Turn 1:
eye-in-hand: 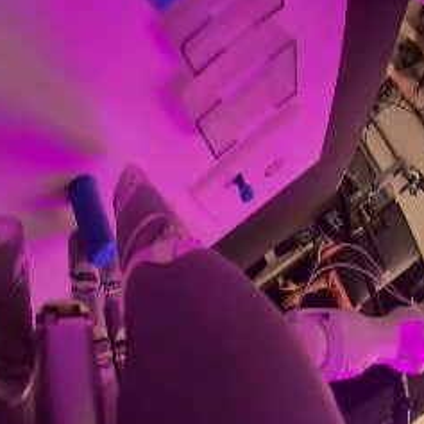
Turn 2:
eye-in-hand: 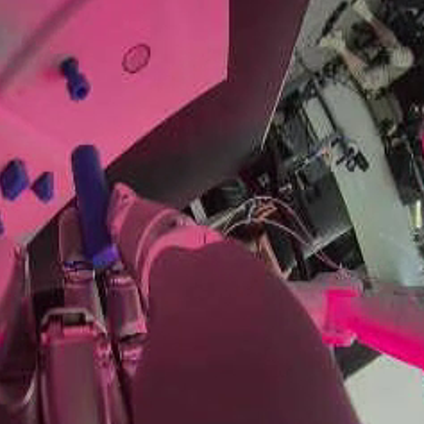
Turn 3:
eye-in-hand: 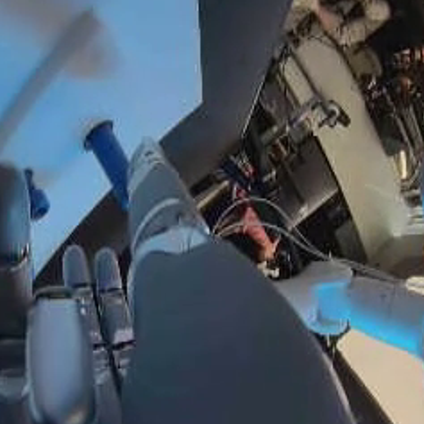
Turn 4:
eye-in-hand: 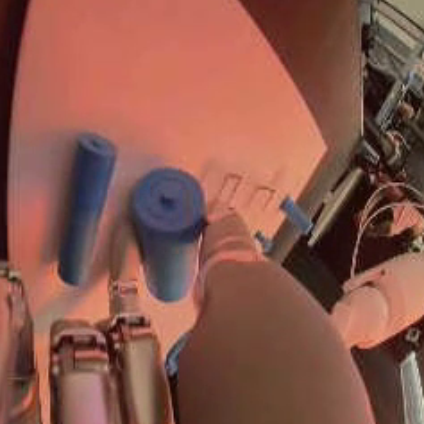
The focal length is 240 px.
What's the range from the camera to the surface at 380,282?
38.5 centimetres.
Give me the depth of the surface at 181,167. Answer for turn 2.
42.6 centimetres.
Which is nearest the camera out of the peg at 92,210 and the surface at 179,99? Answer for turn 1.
The peg at 92,210.
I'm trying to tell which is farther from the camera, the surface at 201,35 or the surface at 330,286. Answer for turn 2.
The surface at 330,286.
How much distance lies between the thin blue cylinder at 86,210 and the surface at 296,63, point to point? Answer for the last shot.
16.0 centimetres.
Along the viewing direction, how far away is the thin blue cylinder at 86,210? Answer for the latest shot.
7.6 centimetres.
